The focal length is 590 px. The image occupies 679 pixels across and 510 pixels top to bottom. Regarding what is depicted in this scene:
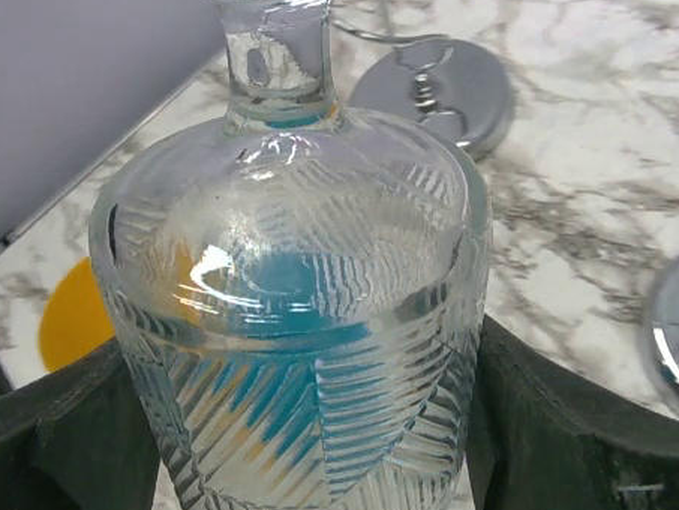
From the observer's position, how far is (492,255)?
0.443 metres

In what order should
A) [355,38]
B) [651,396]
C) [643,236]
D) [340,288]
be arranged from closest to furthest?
[340,288] < [651,396] < [643,236] < [355,38]

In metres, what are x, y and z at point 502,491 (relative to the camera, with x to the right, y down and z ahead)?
(0.033, 0.047, 0.117)

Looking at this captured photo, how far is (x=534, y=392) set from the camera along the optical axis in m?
0.094

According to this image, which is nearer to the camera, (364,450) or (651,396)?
(364,450)

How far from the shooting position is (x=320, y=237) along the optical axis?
83mm

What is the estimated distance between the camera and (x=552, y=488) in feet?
0.285

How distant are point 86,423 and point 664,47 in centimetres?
54.4

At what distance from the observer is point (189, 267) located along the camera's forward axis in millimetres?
86

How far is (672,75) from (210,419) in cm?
50.9

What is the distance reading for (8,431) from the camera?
0.255 ft

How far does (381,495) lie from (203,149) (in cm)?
6.7

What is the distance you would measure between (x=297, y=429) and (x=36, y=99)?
63.3 centimetres

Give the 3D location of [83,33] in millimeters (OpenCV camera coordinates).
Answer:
(-265, -228, 603)

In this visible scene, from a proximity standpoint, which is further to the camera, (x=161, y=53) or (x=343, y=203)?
(x=161, y=53)

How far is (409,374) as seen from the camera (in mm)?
88

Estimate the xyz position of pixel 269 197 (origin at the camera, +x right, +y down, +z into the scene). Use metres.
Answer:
(-0.010, -0.009, 0.088)

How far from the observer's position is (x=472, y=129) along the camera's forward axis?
1.577 feet

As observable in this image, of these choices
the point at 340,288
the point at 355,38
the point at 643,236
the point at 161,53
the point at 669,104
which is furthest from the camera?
the point at 161,53

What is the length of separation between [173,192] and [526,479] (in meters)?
0.076

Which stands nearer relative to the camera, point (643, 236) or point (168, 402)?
point (168, 402)

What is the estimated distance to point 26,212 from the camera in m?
0.668

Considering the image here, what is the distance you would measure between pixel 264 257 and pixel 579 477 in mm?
51
